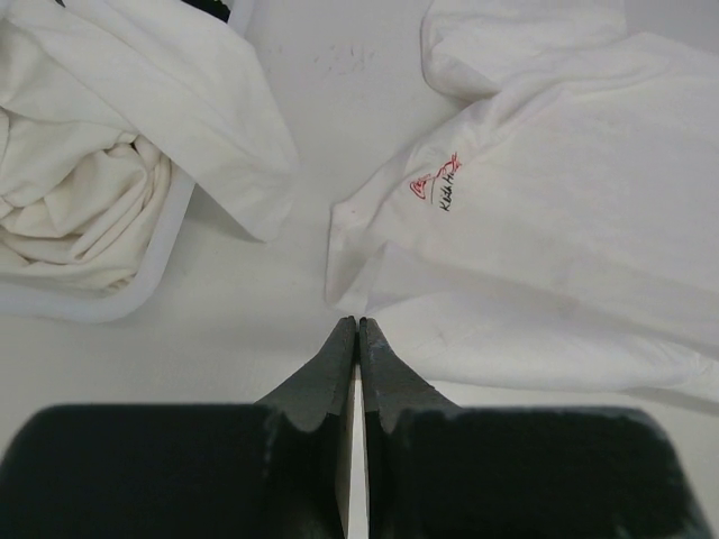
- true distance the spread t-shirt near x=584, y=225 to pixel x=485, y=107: 154 millimeters.
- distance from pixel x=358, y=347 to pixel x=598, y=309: 363 millimeters.
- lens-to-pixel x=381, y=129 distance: 423 millimeters.
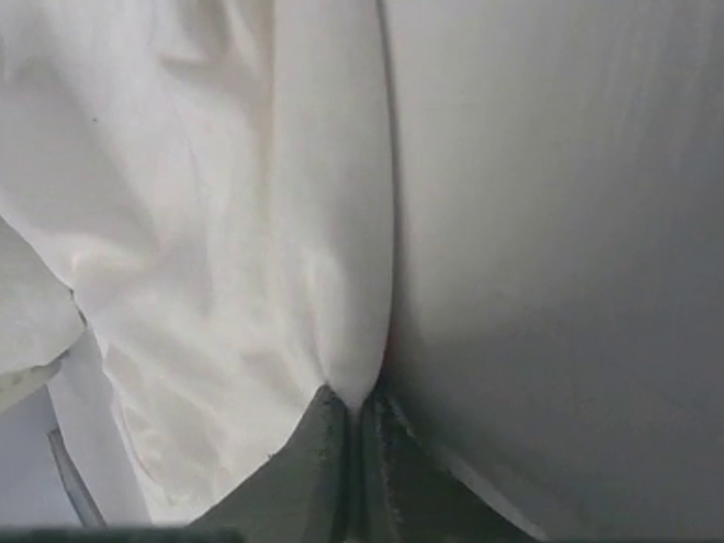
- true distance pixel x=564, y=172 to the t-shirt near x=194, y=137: 83 millimeters.
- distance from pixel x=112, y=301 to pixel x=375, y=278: 118 millimeters.
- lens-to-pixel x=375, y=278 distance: 129 millimeters.
